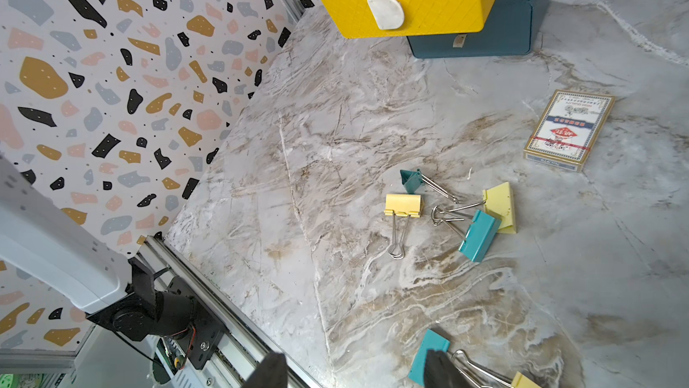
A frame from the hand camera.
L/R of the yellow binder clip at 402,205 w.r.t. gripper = right
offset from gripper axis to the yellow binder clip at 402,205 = 5.9 cm right, 8.0 cm down
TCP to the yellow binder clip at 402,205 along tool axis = 27.7 cm
